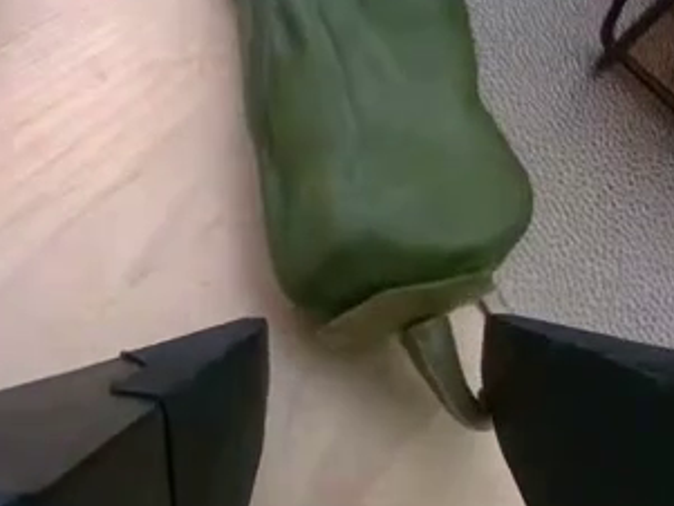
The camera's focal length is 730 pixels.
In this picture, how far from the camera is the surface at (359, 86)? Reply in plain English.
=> In camera coordinates, the surface at (359, 86) has a depth of 0.109 m.
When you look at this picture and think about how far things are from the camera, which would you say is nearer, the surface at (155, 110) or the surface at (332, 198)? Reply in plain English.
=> Of the surface at (155, 110) and the surface at (332, 198), nearest the camera position is the surface at (332, 198).
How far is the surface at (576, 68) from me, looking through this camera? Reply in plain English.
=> The z-distance from the camera to the surface at (576, 68) is 0.159 m.
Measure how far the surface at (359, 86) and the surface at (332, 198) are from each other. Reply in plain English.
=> Going straight from the surface at (359, 86) to the surface at (332, 198) covers 0.018 m.
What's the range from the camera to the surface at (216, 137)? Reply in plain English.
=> The depth at the surface at (216, 137) is 0.129 m.
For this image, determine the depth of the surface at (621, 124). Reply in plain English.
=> In this image, the depth of the surface at (621, 124) is roughly 0.157 m.
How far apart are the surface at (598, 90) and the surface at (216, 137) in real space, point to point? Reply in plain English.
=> In the real scene, the surface at (598, 90) and the surface at (216, 137) are separated by 0.085 m, point to point.
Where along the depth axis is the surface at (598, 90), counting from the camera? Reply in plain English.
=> The distance between the lens and the surface at (598, 90) is 0.159 m.
